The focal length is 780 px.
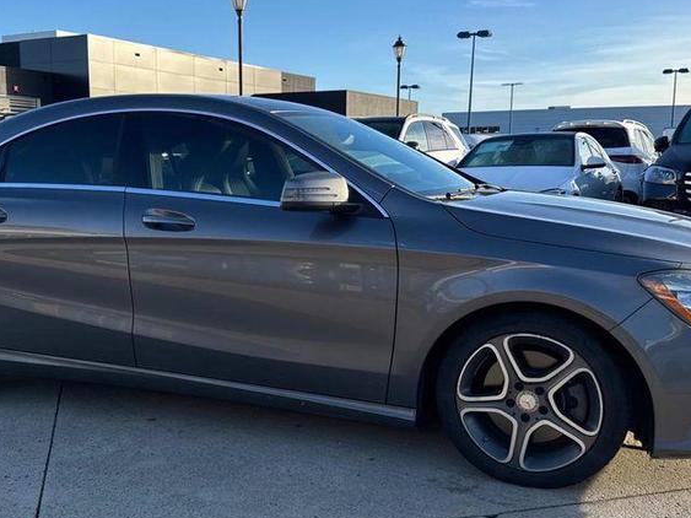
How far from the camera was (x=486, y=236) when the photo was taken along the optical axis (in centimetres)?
325

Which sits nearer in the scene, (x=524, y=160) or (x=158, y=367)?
(x=158, y=367)

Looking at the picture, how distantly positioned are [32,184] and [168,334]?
3.78 ft

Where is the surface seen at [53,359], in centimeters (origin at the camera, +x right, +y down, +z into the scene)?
(-153, 52, 401)

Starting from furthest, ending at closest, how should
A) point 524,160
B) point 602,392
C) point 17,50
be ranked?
point 17,50 > point 524,160 > point 602,392

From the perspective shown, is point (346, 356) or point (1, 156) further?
point (1, 156)

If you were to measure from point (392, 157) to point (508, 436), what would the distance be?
58.5 inches

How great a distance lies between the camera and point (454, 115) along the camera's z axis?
246 ft

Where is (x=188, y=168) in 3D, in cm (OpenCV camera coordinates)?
(-77, -44, 379)

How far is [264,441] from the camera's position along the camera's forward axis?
3793 mm

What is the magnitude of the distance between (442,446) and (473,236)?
112 cm

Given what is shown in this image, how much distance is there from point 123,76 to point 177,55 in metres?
3.71

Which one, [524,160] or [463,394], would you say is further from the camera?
[524,160]

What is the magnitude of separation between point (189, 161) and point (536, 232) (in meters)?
1.68

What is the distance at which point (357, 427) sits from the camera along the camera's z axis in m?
3.99

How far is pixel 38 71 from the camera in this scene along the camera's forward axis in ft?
106

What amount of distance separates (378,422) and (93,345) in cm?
152

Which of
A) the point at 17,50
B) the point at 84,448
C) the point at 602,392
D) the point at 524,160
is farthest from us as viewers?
the point at 17,50

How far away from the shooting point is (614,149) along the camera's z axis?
1595 centimetres

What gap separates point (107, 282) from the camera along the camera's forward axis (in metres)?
3.81

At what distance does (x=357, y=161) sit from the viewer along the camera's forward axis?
3.57 meters

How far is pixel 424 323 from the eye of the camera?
3.29 meters

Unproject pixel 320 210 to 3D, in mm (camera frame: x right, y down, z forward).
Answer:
(-108, -210, 3386)
